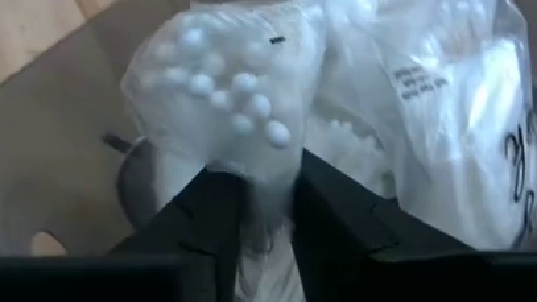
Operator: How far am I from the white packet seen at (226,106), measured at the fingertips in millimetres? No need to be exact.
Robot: 26mm
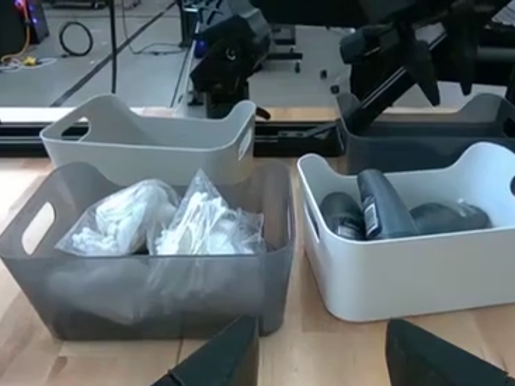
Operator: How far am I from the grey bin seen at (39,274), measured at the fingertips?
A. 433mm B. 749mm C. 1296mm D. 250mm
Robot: D
